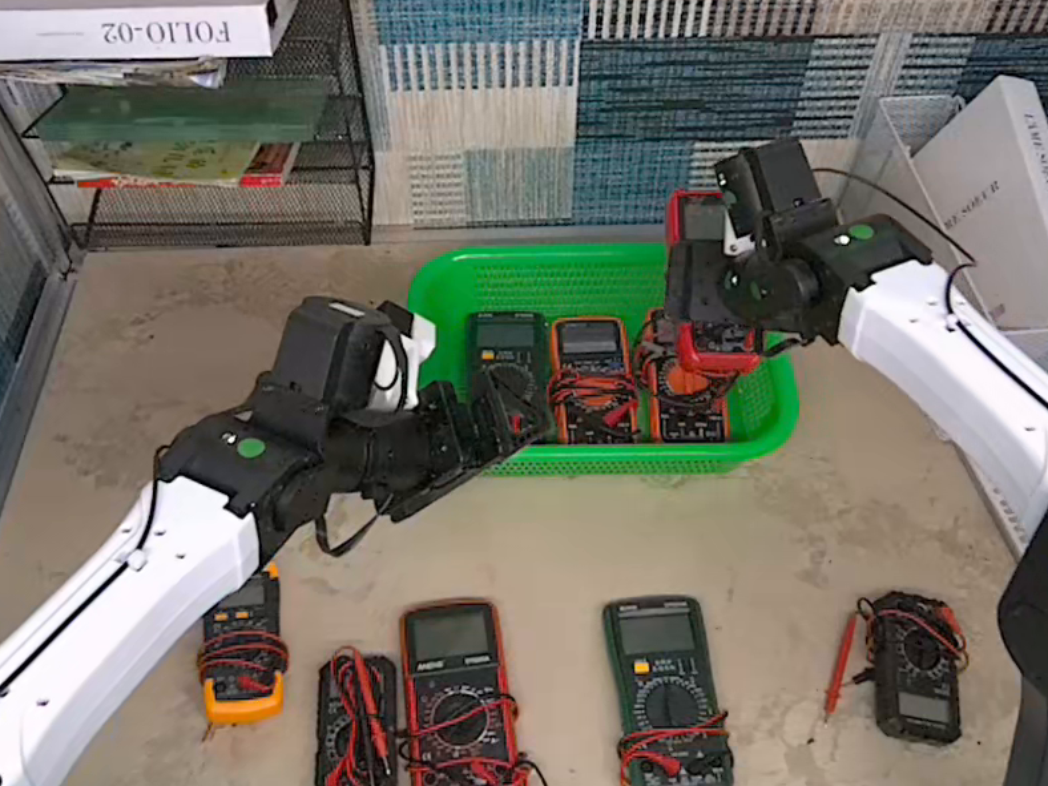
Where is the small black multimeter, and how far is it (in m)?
(893, 716), 0.833 m
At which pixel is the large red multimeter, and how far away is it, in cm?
(463, 741), 82.1 cm
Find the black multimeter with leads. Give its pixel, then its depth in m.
(355, 694), 0.839 m
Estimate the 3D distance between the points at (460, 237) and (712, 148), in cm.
32.4
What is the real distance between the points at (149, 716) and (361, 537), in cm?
34.4
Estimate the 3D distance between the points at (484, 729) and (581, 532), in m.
0.220
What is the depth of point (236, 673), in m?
0.847
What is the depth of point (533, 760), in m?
0.834
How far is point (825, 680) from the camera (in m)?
0.885
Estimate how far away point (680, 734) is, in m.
0.823
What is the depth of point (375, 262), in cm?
121.1
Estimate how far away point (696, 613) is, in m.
0.904
